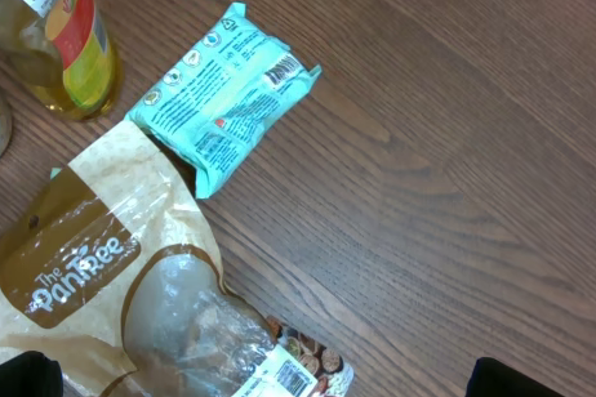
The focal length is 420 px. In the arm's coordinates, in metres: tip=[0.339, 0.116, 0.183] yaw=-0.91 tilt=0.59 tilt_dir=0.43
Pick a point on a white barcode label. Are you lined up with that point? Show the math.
White barcode label: at (276, 382)
Where the gripper would land: (214, 313)
Error right in the picture ≈ 0.039 m
Error up in the picture ≈ -0.041 m
Picture right, in the arm's axes = (cos(yaw), sin(yaw)) = (cos(-0.91), sin(-0.91)) = (0.614, -0.790)
Picture up, in the arm's axes = (-sin(yaw), cos(yaw)) = (0.790, 0.614)
Move = error right × picture right + error up × picture up = 0.039 × (0.614, -0.790) + (-0.041) × (0.790, 0.614) = (-0.008, -0.056) m
Target = tip + move = (0.339, 0.116) + (-0.008, -0.056) = (0.331, 0.060) m
Length of the move = √((-0.008)² + (-0.056)²) = 0.057 m
Lined up (within 0.02 m)? 0.057 ≥ 0.02, so no
